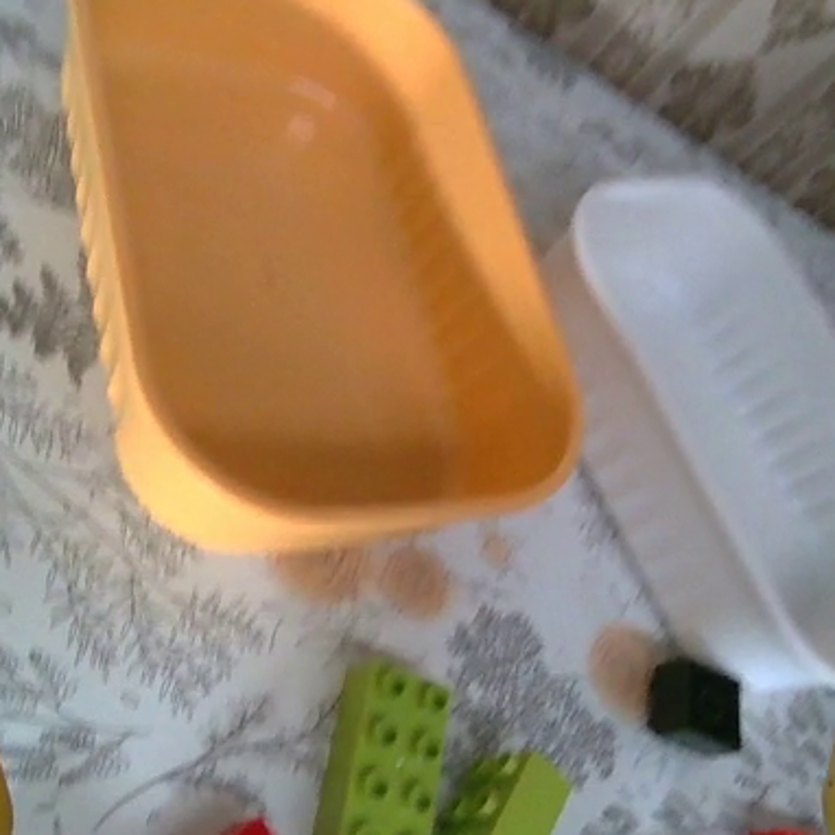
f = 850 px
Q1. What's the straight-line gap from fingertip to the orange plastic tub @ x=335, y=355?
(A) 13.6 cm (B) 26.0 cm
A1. (B)

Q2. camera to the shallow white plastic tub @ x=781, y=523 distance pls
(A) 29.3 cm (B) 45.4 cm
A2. (B)

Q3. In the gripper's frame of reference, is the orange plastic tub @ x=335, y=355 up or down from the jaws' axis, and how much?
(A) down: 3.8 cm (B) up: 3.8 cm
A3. (A)

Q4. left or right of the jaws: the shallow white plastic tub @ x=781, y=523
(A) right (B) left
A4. (A)

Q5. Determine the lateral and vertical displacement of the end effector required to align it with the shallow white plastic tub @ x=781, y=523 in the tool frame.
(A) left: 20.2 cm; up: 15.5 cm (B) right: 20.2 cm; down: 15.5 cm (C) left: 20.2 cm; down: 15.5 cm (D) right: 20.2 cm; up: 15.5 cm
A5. (B)

